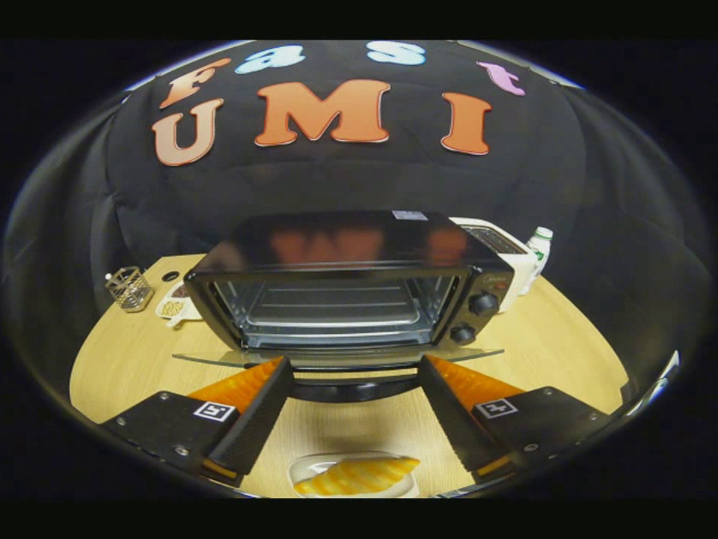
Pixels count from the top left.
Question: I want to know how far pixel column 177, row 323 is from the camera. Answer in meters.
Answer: 0.388 meters

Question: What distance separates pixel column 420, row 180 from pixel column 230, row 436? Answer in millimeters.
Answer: 714 millimeters

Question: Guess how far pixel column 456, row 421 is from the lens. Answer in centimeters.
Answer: 8.1 centimeters

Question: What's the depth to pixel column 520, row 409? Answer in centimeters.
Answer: 6.5 centimeters

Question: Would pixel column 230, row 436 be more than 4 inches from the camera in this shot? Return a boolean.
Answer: false

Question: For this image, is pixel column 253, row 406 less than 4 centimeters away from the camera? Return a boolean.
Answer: false

